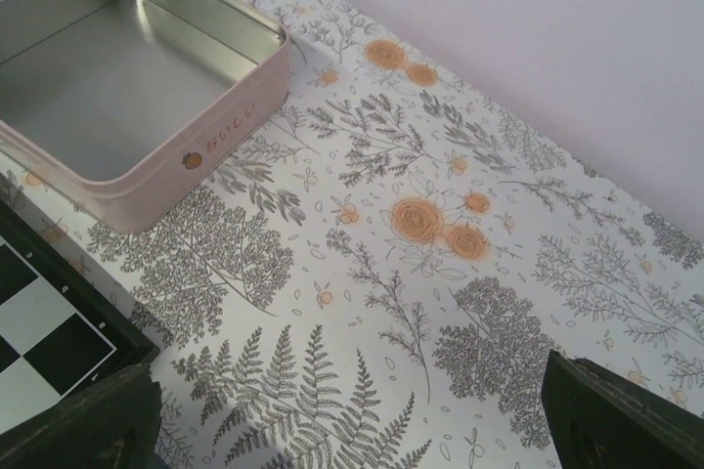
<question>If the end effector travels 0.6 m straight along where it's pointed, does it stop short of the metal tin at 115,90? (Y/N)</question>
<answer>N</answer>
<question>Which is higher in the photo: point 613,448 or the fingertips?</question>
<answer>In the photo, the fingertips appear higher than point 613,448.</answer>
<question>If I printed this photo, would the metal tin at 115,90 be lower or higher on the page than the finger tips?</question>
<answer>The metal tin at 115,90 is higher in the photo.</answer>
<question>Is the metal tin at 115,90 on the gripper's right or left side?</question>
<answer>Looks like left.</answer>
